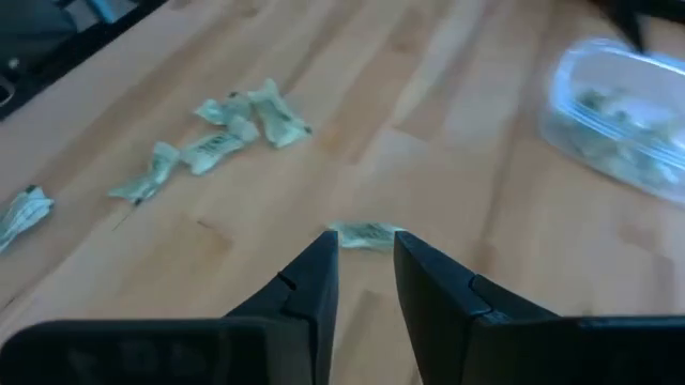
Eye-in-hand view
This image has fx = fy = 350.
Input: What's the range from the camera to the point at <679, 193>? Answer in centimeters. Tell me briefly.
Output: The camera is 25.2 cm from the point at <679, 193>.
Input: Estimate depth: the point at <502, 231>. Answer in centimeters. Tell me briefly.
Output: 23.5 cm, roughly.
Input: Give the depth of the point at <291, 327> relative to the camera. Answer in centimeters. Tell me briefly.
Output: The point at <291, 327> sits about 4.1 cm away.
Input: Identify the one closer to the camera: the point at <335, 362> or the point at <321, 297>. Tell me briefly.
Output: I'd say the point at <321, 297>.
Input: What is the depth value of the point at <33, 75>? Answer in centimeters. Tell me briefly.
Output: Estimated at 29.9 cm.
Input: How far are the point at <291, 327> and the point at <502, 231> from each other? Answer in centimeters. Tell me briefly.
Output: Looks like 22.6 cm.
